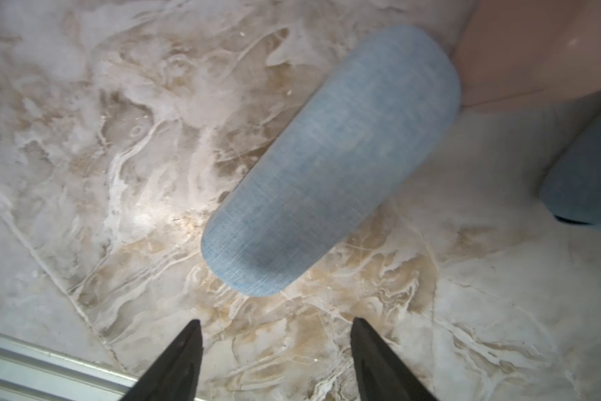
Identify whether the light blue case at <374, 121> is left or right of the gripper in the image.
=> Right
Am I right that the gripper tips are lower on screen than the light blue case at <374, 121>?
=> Yes
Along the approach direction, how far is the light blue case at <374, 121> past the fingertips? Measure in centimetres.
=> 5.2 cm
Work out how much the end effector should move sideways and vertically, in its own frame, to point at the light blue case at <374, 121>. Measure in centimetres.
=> Right: 4.5 cm, up: 7.1 cm
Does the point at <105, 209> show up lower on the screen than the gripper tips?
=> No
